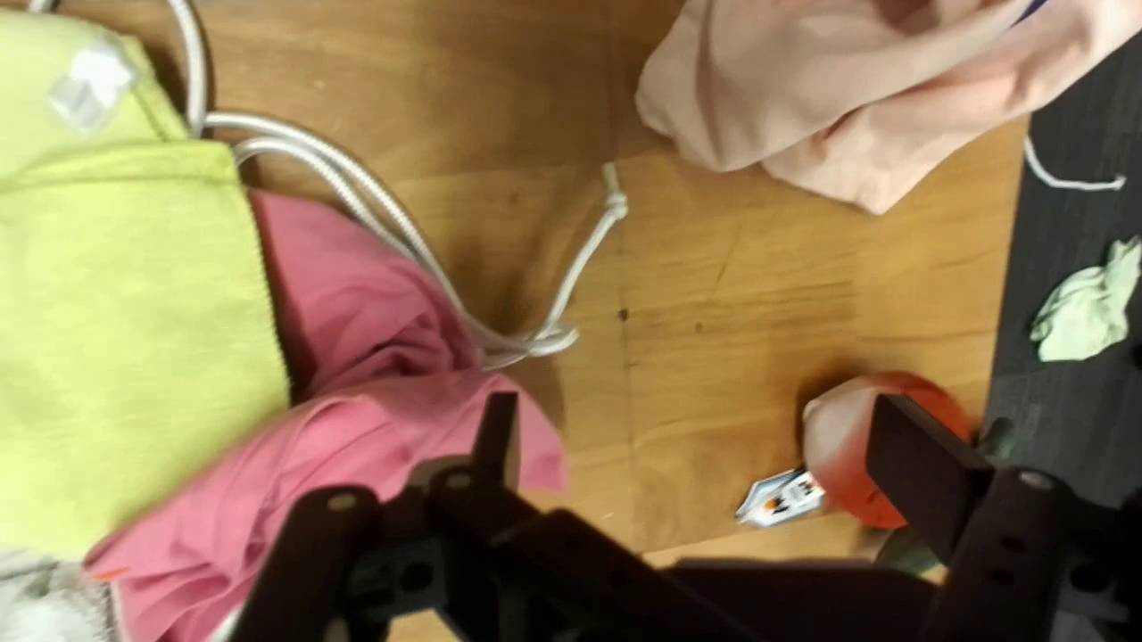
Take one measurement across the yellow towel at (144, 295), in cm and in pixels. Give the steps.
Real span: about 16.5 cm
Endpoints: (144, 57), (144, 509)
Span in pixels = 509 - 57 = 452 px
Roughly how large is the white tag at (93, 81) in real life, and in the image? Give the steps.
Real span: about 3.2 cm
Endpoints: (64, 121), (119, 49)
Span in pixels = sqrt((119 - 64)^2 + (121 - 49)^2) = 91 px
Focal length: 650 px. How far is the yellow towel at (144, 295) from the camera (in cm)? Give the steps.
Distance = focal length * real span / span in pixels = 650 * 16.5 / 452 = 23.7 cm
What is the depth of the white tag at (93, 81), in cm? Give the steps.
Distance = focal length * real span / span in pixels = 650 * 3.2 / 91 = 22.9 cm
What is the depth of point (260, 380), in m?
0.248
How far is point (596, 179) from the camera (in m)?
0.310
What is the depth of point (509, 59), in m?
0.283
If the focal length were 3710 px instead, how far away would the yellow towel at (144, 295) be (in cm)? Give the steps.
Distance = focal length * real span / span in pixels = 3710 * 16.5 / 452 = 135.4 cm
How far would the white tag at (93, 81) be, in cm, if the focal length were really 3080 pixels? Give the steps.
Distance = focal length * real span / span in pixels = 3080 * 3.2 / 91 = 108.3 cm
